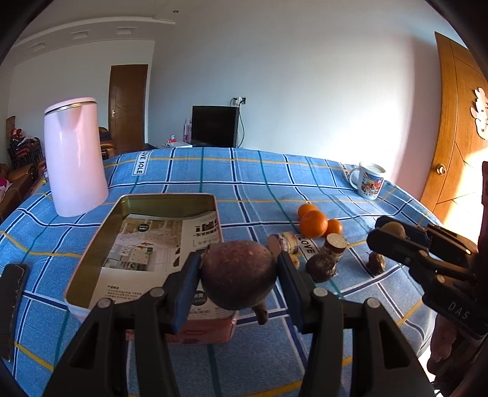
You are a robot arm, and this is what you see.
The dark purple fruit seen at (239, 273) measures 4.4 centimetres across.
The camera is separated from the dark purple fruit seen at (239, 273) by 9.7 centimetres.
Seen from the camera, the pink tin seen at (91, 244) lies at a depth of 15.2 centimetres.
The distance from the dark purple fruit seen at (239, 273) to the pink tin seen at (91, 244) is 16.8 centimetres.
